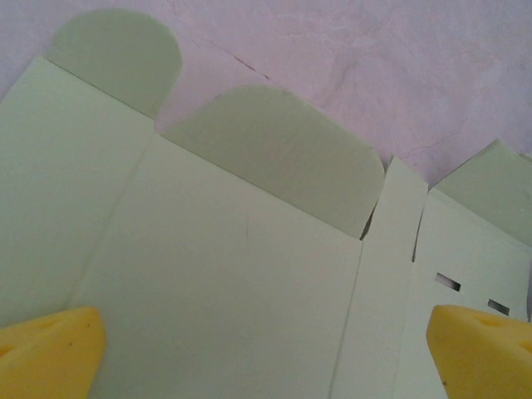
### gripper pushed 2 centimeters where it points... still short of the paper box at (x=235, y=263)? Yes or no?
Yes.

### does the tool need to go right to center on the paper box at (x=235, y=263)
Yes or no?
No.

